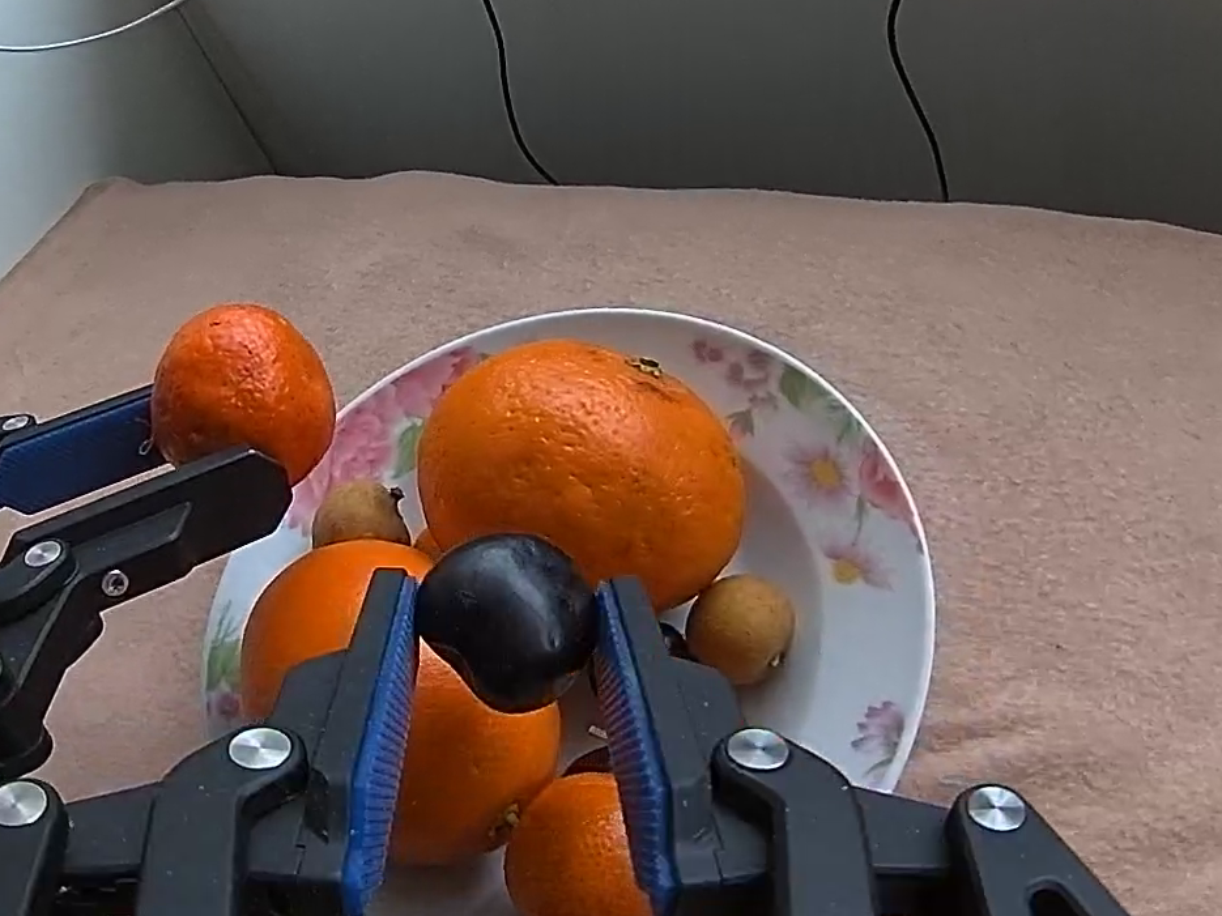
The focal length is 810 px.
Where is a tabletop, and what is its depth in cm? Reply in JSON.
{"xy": [1145, 484], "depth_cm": 16.3}
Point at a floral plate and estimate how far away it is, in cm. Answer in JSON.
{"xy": [893, 597], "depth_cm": 14.9}
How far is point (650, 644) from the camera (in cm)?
9.8
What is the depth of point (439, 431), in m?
0.17
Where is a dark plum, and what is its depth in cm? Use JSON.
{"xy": [511, 618], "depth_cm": 10.9}
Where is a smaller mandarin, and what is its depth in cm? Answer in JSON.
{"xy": [578, 861], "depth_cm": 11.7}
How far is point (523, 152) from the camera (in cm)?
48.5
